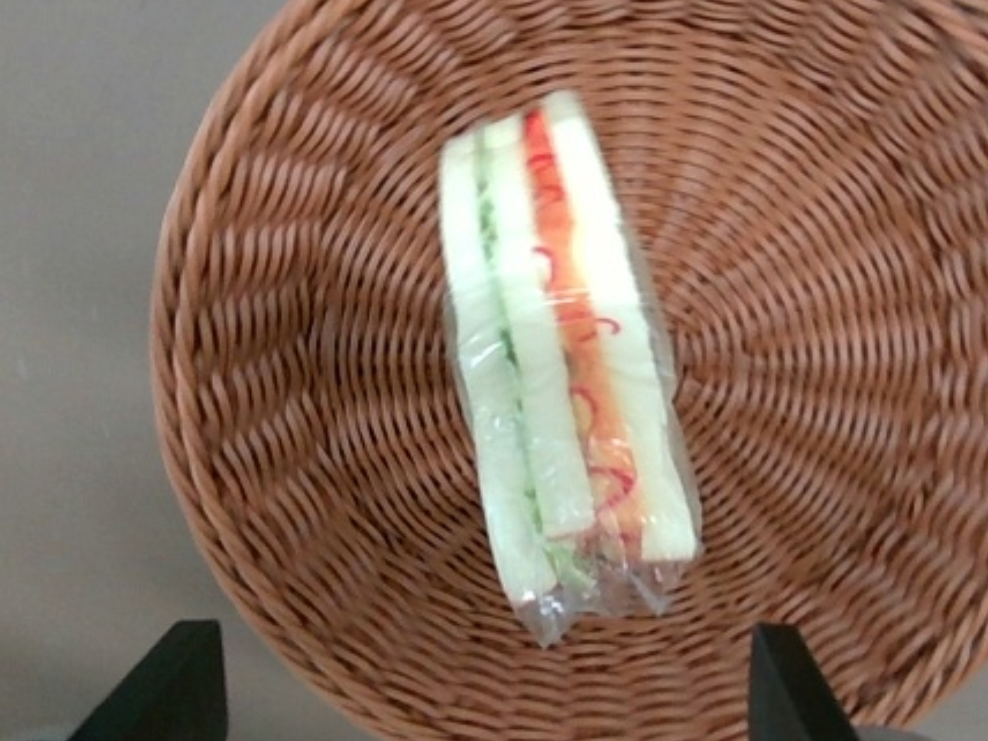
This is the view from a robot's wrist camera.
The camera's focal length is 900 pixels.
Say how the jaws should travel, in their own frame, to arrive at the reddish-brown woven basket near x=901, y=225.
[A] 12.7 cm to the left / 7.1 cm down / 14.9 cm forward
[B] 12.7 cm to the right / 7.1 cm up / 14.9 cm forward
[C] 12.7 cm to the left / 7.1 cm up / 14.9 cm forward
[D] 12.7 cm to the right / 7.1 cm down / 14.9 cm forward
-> [B]
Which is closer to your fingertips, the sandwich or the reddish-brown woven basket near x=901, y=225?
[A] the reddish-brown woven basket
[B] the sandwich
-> [B]
